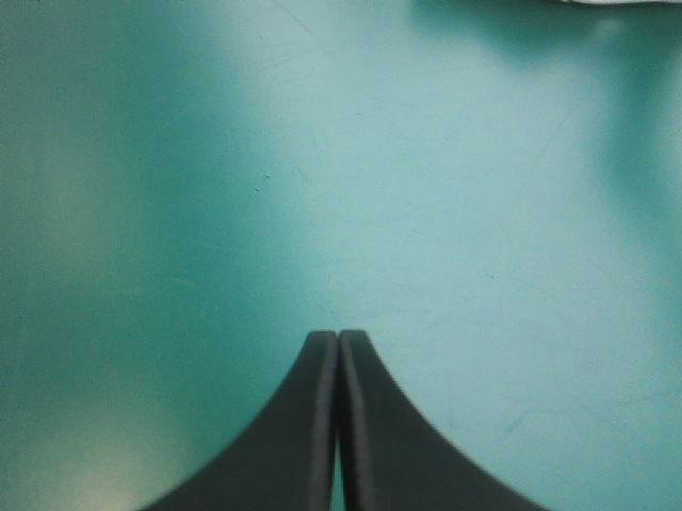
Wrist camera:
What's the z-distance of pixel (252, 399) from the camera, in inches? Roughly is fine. 13
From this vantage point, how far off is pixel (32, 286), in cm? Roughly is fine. 37
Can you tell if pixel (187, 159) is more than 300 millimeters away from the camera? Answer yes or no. yes
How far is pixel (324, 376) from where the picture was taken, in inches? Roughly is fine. 4
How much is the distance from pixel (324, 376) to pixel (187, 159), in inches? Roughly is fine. 13
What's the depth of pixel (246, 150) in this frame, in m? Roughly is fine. 0.40
